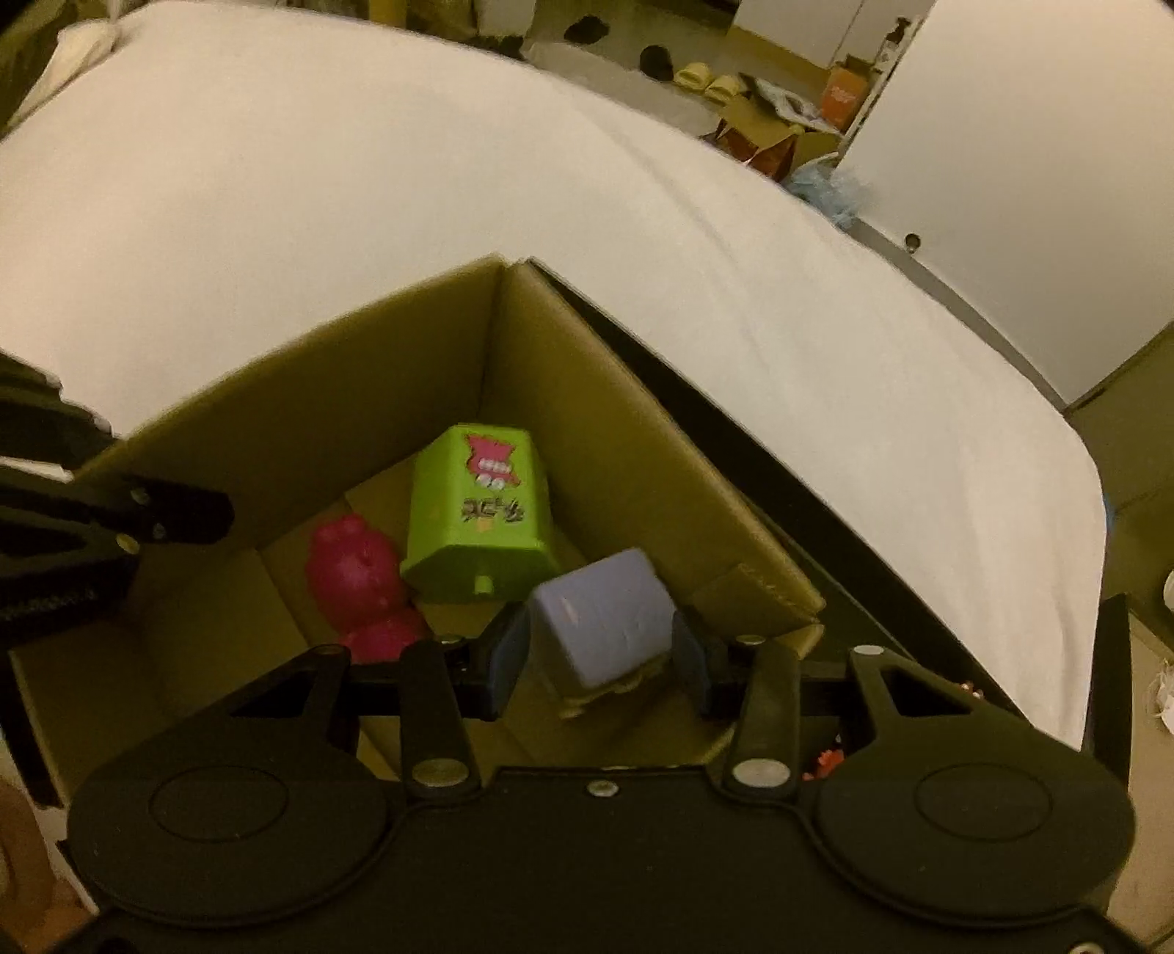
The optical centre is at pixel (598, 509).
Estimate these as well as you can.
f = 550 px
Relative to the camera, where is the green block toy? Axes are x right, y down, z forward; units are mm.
(-41, 13, 179)
